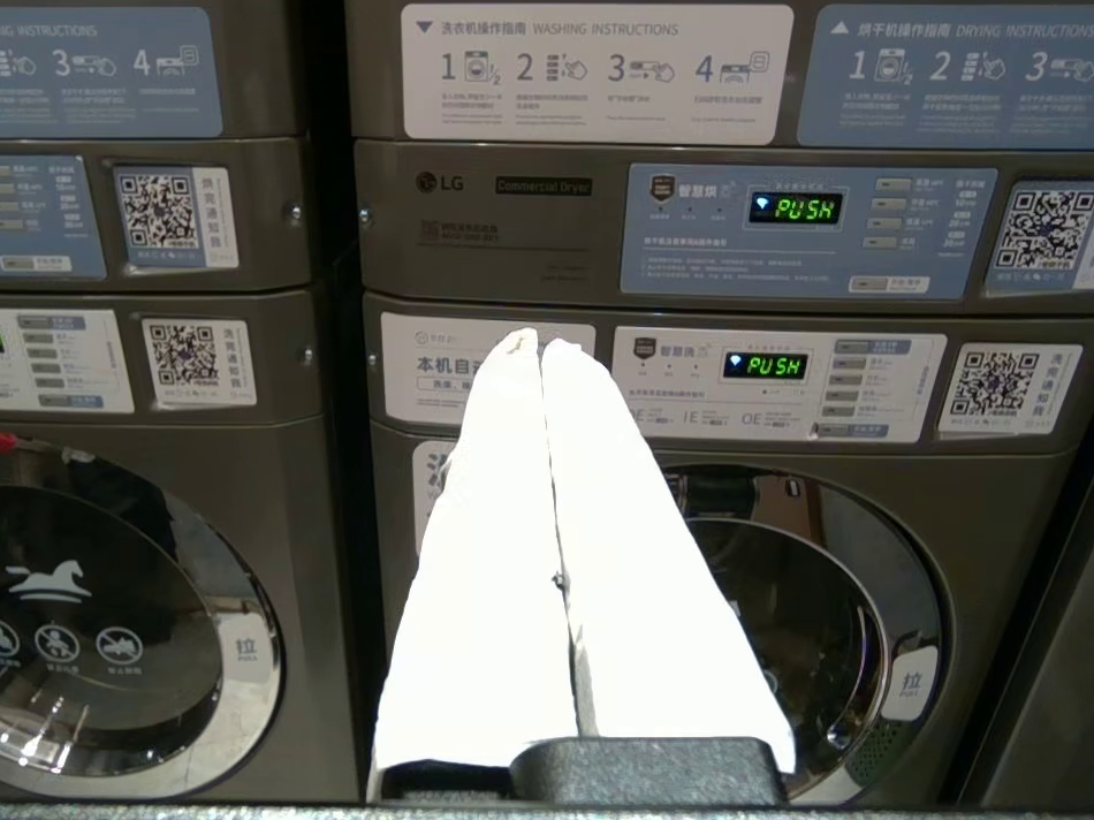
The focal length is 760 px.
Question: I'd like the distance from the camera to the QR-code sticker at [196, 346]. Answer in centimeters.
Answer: about 70.1 cm

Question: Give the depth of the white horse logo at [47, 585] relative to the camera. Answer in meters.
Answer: about 0.856 m

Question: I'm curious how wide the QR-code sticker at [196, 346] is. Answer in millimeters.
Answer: about 94 mm

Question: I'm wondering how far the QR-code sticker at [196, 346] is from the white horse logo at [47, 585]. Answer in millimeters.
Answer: about 378 mm

